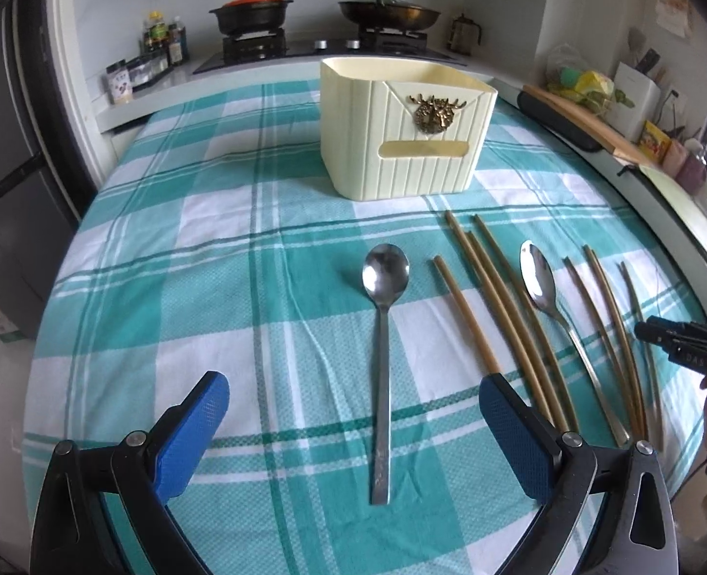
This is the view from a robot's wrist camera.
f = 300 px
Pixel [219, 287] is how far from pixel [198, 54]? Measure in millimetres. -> 1144 mm
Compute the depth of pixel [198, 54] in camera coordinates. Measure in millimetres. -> 765 mm
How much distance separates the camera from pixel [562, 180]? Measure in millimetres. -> 376 mm
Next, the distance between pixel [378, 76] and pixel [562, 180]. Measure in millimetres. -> 328 mm
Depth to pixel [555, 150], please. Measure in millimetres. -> 452 mm
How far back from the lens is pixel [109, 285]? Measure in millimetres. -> 217 mm
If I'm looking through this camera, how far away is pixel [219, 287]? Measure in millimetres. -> 223 mm
